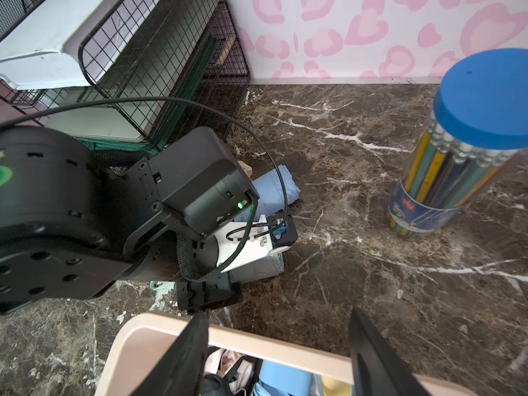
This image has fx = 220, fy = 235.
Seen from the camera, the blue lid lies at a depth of 5 inches.
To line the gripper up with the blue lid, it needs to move 6 inches to the right.
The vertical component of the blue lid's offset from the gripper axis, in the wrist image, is 3 inches up.
